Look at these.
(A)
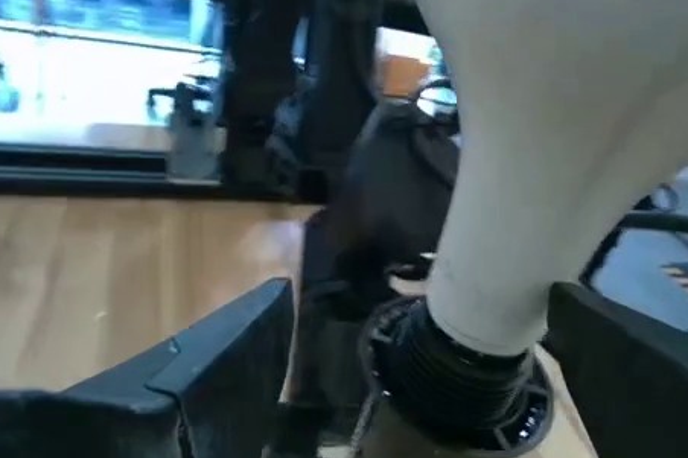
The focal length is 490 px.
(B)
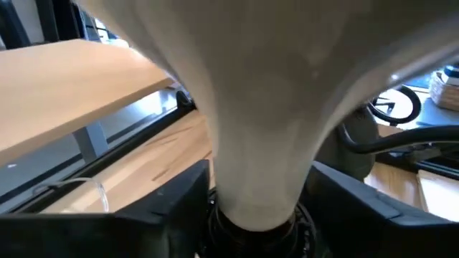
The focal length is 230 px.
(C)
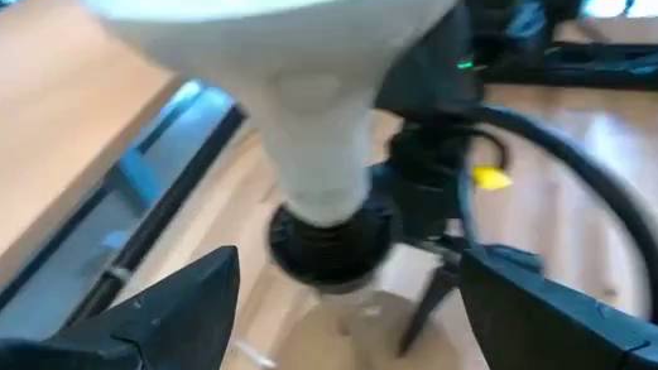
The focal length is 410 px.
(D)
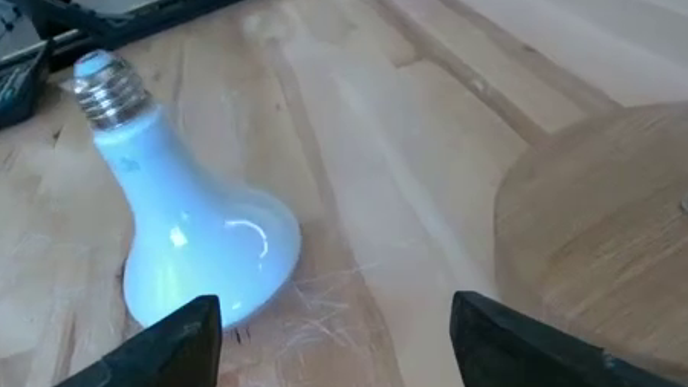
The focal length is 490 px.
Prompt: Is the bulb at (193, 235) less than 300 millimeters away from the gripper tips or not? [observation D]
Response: yes

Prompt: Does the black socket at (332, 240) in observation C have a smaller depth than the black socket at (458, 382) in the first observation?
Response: no

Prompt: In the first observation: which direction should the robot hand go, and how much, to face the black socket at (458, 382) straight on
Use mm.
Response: right: 13 and down: 23

